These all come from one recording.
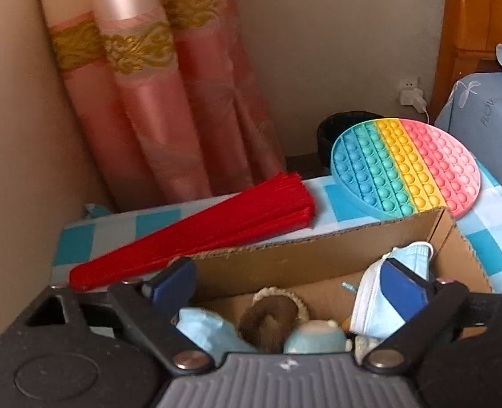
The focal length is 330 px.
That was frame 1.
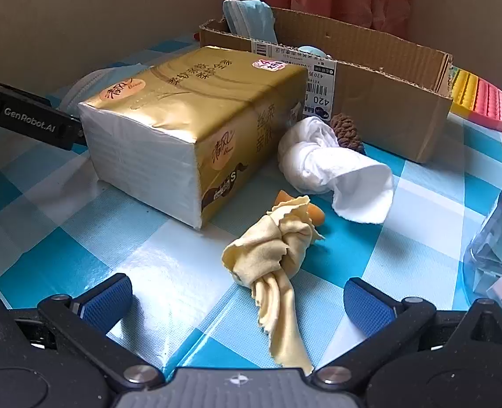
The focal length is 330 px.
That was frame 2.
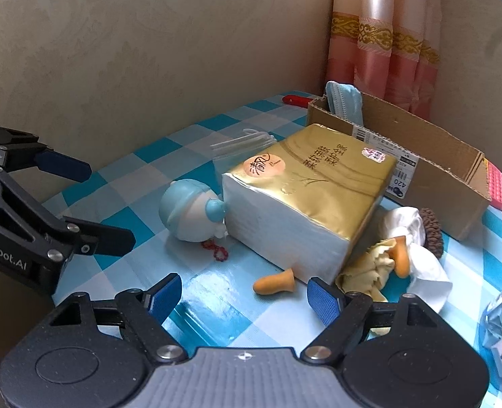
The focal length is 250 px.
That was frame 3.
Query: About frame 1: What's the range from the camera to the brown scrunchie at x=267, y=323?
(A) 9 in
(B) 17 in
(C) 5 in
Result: (A)
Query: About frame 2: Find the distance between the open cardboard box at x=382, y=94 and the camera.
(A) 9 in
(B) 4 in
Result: (A)
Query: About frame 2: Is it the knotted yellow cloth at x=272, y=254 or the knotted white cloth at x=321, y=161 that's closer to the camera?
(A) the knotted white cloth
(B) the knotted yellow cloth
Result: (B)
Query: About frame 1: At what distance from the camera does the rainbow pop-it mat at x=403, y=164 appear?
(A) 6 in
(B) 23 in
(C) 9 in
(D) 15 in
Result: (D)
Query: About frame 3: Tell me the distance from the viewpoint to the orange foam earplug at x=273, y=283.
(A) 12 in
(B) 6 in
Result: (B)
